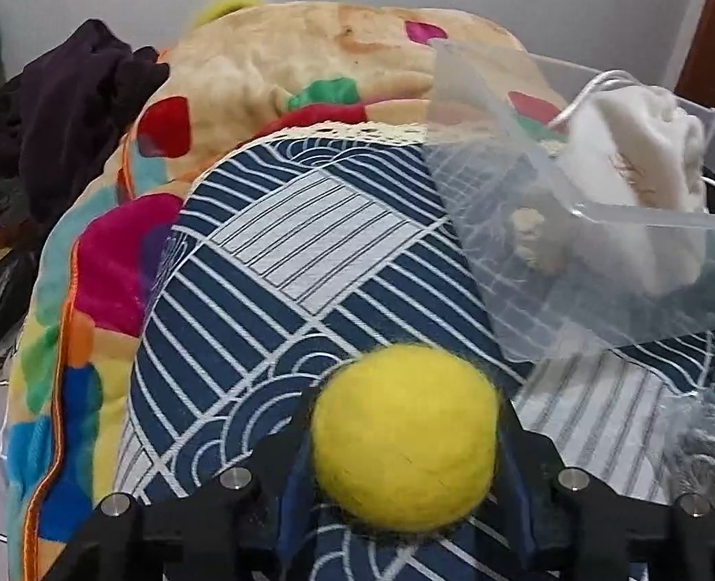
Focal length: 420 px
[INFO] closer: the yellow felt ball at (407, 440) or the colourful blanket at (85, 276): the yellow felt ball
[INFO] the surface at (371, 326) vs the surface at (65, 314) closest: the surface at (371, 326)
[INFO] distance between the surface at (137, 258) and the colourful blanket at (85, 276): 5 cm
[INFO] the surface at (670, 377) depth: 14 cm
